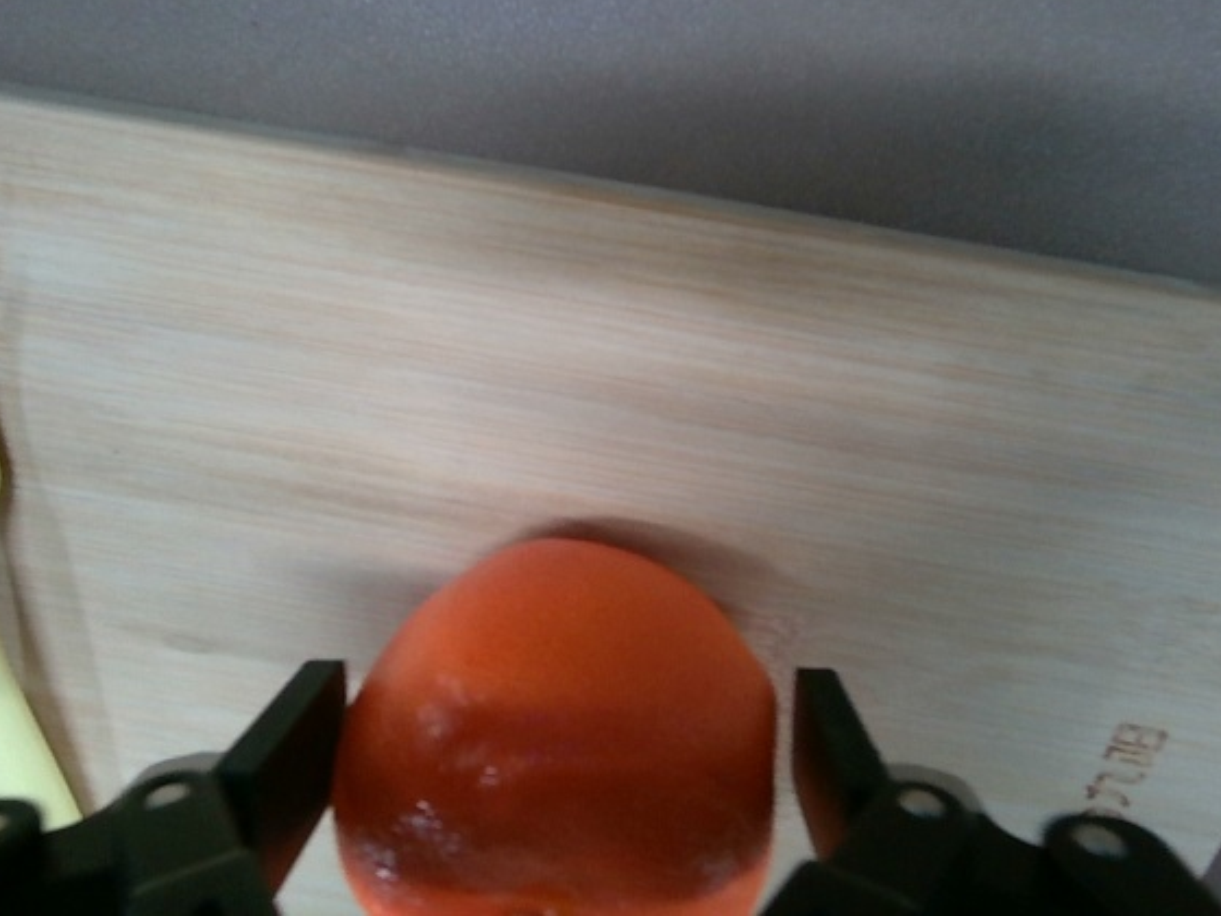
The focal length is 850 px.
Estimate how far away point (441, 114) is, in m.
0.146
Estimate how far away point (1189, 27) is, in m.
0.131
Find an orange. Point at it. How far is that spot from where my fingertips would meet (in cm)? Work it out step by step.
Where the fingertips would meet: pixel (570, 721), depth ≈ 16.4 cm
Orange: pixel (561, 736), depth ≈ 11.9 cm
Ahead = object depth - fingertip depth = 11.9 - 16.4 = -4.5 cm
Right of the fingertips ≈ 0.1 cm
Down from the fingertips ≈ -1.5 cm
Total distance = sqrt(ahead^2 + right^2 + down^2) = sqrt((-4.5)^2 + 0.1^2 + (-1.5)^2) = 4.7 cm
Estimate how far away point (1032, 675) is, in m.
0.164
